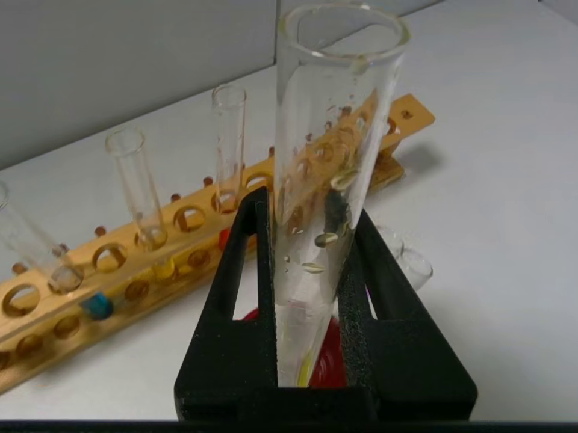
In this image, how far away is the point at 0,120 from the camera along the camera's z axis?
35.0cm

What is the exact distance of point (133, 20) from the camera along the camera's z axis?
0.347 meters

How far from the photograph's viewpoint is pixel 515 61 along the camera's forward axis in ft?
1.682

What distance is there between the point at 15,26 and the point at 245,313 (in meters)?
0.302

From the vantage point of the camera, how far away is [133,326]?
315 mm

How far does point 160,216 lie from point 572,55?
573 mm

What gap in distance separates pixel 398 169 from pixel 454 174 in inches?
2.59

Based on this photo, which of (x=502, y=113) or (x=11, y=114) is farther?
(x=502, y=113)

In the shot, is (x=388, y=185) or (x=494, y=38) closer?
(x=388, y=185)

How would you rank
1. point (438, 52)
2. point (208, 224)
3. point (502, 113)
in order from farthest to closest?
point (438, 52) → point (502, 113) → point (208, 224)

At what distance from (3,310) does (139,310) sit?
0.324ft

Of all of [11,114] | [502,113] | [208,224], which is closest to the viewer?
[208,224]

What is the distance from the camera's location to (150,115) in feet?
1.412

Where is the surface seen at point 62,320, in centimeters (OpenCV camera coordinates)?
(-18.2, 8.4, 30.1)

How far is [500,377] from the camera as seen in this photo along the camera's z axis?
0.316 m

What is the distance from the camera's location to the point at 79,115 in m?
0.393

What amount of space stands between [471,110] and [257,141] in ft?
0.835

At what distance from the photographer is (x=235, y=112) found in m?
0.197

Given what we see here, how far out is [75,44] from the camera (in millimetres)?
336

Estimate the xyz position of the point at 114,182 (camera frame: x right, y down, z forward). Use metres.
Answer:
(-0.178, -0.035, 0.384)

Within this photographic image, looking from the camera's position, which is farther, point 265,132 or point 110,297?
point 265,132

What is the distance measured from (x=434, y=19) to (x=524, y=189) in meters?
0.288

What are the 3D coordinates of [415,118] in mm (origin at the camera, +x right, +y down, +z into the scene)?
(106, -83, 334)
